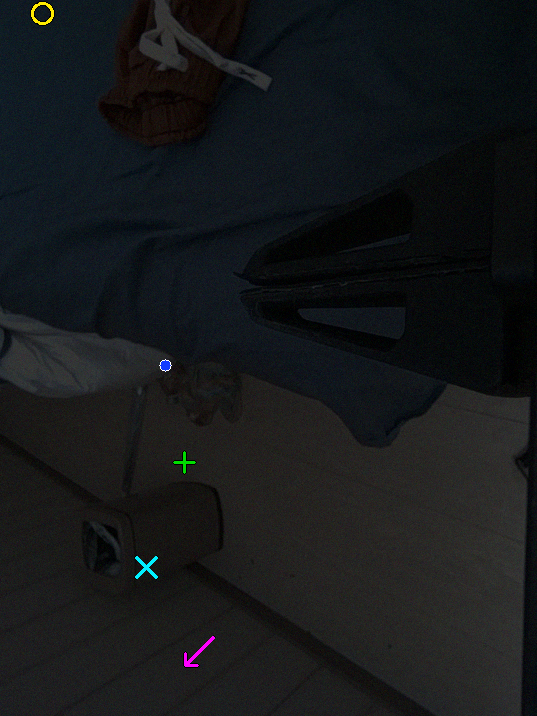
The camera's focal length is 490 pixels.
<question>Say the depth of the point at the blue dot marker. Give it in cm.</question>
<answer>108.3 centimetres.</answer>
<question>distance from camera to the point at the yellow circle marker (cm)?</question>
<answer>66.3 centimetres.</answer>
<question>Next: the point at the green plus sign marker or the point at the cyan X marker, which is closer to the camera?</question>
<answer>The point at the cyan X marker.</answer>
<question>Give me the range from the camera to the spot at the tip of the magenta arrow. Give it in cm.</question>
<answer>94.5 centimetres.</answer>
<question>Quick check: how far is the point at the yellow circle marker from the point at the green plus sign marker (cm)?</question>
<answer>98.7 centimetres.</answer>
